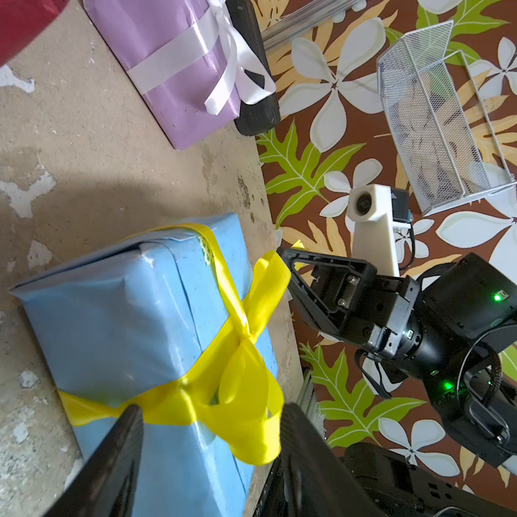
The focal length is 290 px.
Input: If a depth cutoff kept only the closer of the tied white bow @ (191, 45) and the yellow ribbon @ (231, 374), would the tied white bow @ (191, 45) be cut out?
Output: yes
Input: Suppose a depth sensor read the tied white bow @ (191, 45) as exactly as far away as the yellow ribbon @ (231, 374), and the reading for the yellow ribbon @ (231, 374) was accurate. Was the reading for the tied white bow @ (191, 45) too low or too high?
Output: too low
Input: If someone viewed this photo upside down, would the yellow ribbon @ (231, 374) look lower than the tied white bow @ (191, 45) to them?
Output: no
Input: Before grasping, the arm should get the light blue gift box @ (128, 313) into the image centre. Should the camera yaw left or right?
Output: left
